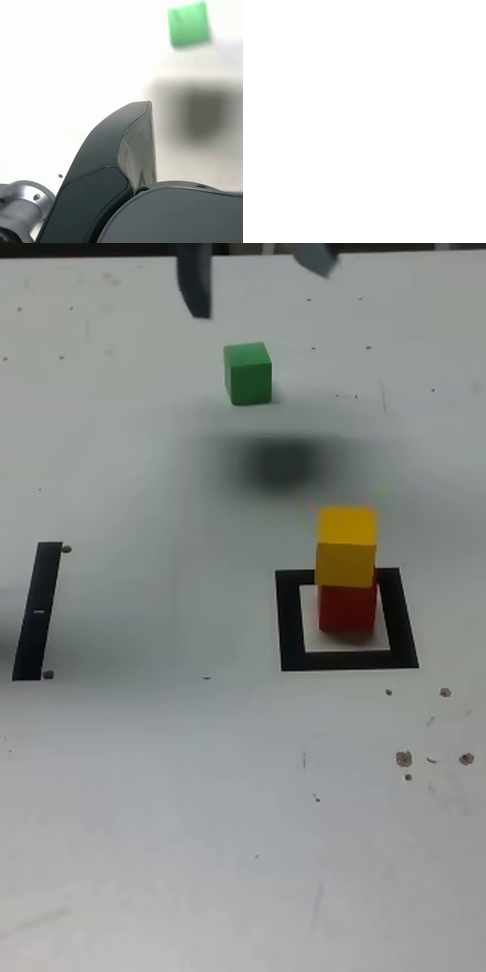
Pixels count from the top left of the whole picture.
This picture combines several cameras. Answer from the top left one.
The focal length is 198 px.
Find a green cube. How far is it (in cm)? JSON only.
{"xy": [188, 24], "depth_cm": 22.8}
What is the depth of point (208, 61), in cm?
24.7
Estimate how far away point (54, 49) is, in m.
0.257
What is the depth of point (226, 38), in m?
0.234
